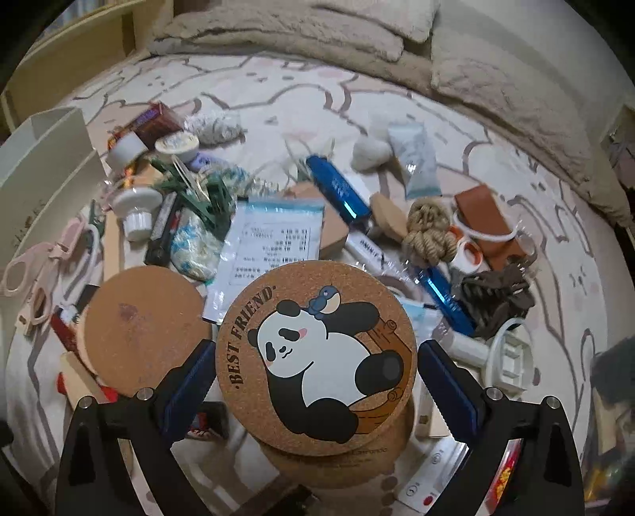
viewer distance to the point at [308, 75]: 0.395 m
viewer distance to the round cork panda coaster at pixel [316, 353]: 0.103 m
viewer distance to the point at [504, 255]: 0.216 m
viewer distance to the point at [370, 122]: 0.314 m
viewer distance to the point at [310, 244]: 0.163 m
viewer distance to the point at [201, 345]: 0.099 m
